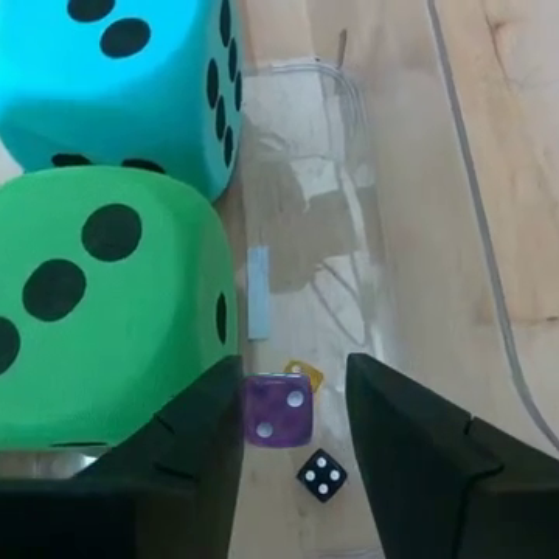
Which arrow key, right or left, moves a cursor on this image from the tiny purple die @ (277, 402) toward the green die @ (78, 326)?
left
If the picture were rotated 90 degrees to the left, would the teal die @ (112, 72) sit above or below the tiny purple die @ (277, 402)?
below
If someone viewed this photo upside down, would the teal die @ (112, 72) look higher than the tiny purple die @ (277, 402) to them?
no
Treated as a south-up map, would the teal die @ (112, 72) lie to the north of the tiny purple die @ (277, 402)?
no
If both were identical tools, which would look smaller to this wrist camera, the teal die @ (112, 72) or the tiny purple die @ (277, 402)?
the teal die
